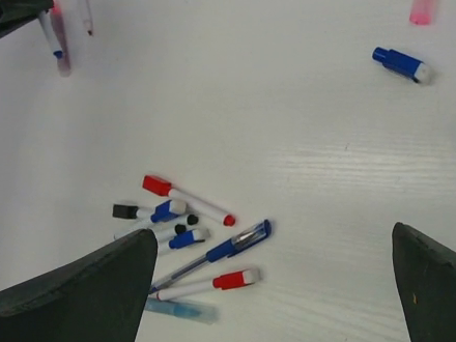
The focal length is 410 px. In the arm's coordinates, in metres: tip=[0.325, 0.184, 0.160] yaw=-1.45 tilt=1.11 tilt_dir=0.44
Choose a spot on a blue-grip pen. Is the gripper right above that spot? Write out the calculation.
Blue-grip pen: at (258, 232)
Going straight down, the gripper lands at: (391, 238)
Error right in the picture ≈ -0.098 m
Error up in the picture ≈ 0.005 m
Picture right, in the arm's axes = (cos(yaw), sin(yaw)) = (cos(-1.45), sin(-1.45)) = (0.121, -0.993)
Picture up, in the arm's axes = (-sin(yaw), cos(yaw)) = (0.993, 0.121)
Move = error right * picture right + error up * picture up = -0.098 * (0.121, -0.993) + 0.005 * (0.993, 0.121) = (-0.007, 0.098) m
Goal = tip + move = (0.325, 0.184) + (-0.007, 0.098) = (0.318, 0.282) m
Distance to move = sqrt((-0.007)^2 + 0.098^2) = 0.098 m
Lined up (within 0.02 m)? 0.098 >= 0.02, so no
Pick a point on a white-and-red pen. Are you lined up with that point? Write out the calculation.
White-and-red pen: at (245, 278)
Going straight down, the gripper lands at: (391, 238)
Error right in the picture ≈ -0.109 m
Error up in the picture ≈ -0.029 m
Picture right, in the arm's axes = (cos(yaw), sin(yaw)) = (cos(-1.45), sin(-1.45)) = (0.121, -0.993)
Picture up, in the arm's axes = (-sin(yaw), cos(yaw)) = (0.993, 0.121)
Move = error right * picture right + error up * picture up = -0.109 * (0.121, -0.993) + (-0.029) * (0.993, 0.121) = (-0.042, 0.105) m
Goal = tip + move = (0.325, 0.184) + (-0.042, 0.105) = (0.283, 0.289) m
Distance to move = sqrt((-0.042)^2 + 0.105^2) = 0.113 m
Lined up (within 0.02 m)? 0.113 >= 0.02, so no
